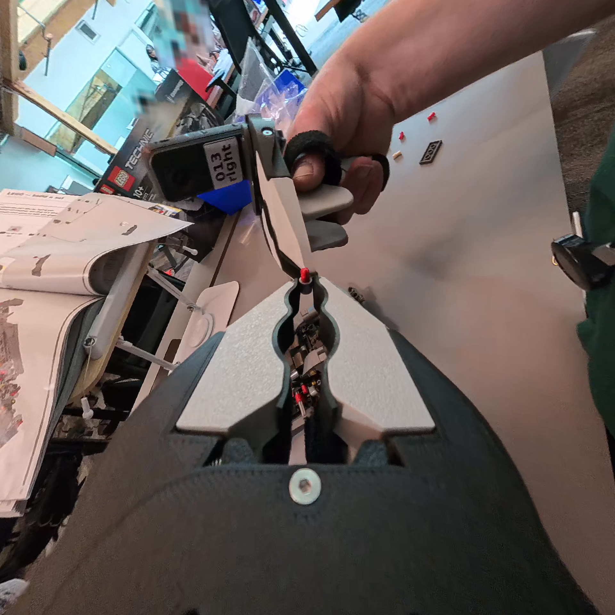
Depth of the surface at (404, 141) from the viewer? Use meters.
0.371 meters
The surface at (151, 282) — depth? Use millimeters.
1301 millimeters
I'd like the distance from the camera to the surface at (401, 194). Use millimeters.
334 millimeters
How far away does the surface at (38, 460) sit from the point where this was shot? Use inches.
10.6 inches
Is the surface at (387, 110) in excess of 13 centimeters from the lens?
yep
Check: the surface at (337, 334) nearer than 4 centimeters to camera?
nope
